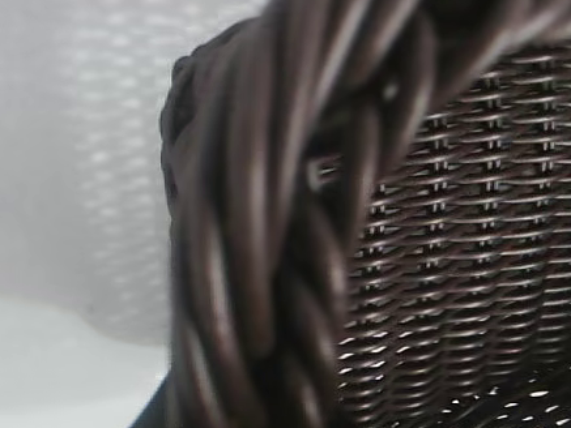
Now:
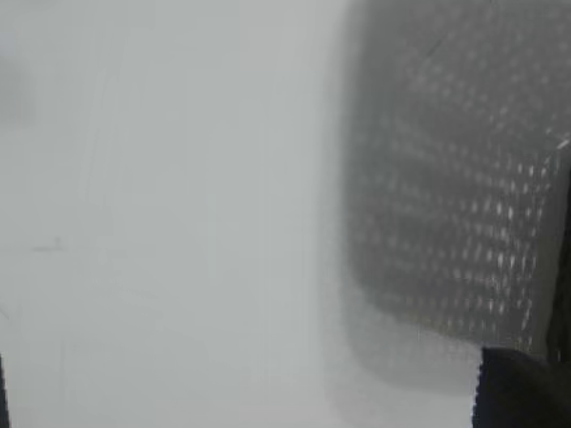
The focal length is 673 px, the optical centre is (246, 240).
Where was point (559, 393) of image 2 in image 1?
on the gripper
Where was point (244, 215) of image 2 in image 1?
out of view
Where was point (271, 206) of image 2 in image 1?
out of view
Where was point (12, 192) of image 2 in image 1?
out of view
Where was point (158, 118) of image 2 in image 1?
out of view
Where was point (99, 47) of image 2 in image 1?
out of view
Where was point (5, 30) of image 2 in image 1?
out of view
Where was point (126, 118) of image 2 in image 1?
out of view
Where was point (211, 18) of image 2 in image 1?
out of view
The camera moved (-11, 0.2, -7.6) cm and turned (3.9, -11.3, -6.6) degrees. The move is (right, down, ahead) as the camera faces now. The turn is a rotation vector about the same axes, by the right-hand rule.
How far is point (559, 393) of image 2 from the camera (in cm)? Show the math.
Same point in image 1: it moves with the camera, so can't triangulate
Estimated depth ≈ 10.2 cm
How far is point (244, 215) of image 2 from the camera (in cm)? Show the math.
Same point in image 1: out of view, so can't triangulate
Estimated depth ≈ 29.0 cm
